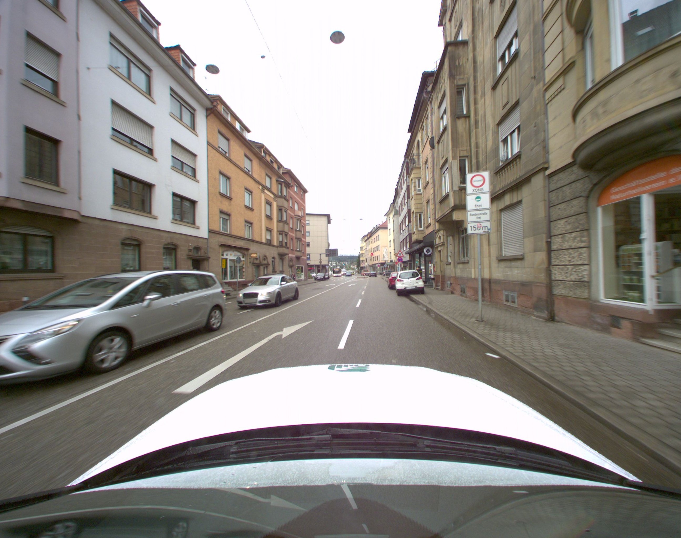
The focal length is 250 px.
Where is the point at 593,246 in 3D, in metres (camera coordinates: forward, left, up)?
(5.63, -5.48, 0.47)

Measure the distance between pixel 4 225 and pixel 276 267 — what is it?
952 inches

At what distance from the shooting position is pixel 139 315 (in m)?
4.66

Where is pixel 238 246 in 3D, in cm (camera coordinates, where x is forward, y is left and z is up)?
(2318, 970, 191)

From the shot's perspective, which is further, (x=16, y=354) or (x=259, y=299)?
(x=259, y=299)

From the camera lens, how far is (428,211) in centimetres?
2144

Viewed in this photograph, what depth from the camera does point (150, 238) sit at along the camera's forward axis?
1416 centimetres

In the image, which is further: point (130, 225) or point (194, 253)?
point (194, 253)

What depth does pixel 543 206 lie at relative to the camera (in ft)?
22.7

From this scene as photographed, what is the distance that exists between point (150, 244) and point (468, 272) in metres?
16.8

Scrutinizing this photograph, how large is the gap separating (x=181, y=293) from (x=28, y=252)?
877cm

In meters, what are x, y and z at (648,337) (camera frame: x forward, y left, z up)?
(4.60, -5.46, -1.24)

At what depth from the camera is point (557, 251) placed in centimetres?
653

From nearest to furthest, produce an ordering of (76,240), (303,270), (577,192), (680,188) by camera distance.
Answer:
1. (680,188)
2. (577,192)
3. (76,240)
4. (303,270)

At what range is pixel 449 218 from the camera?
43.3 feet

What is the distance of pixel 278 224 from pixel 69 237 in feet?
76.5

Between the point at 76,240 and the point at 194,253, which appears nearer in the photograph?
the point at 76,240

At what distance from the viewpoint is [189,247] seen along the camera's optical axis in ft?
55.8

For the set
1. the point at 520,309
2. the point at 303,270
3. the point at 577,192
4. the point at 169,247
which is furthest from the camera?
the point at 303,270

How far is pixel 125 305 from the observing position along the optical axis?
4466mm

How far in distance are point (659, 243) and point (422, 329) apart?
478 centimetres

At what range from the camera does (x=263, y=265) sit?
28495 mm

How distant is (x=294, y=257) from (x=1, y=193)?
106 feet
